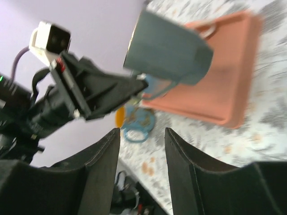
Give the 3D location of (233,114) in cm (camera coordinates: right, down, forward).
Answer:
(16.7, 0.8, 32.6)

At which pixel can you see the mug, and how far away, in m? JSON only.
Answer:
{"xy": [166, 49], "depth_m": 0.208}

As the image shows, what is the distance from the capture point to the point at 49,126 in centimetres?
27.3

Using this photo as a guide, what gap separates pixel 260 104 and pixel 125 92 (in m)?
0.251

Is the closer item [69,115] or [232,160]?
[69,115]

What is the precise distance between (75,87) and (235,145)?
0.311 m

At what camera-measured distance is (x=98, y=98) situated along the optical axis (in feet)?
0.784

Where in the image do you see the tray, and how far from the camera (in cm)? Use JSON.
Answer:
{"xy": [224, 80], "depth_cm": 37.0}

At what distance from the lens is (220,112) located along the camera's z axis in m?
0.366

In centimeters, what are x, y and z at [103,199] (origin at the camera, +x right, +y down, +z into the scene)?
(-2.1, 4.7, 9.1)

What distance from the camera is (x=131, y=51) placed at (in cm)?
20.8

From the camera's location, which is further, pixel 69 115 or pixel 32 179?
pixel 69 115

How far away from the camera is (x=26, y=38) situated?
0.639 meters

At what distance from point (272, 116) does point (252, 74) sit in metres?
0.090

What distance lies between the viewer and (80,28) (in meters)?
0.718

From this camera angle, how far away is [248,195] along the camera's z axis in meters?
0.036

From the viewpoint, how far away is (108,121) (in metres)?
0.843

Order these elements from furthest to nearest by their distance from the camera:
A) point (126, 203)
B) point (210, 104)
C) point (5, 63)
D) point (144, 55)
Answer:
point (5, 63) > point (126, 203) > point (210, 104) > point (144, 55)

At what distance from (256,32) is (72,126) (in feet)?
2.359
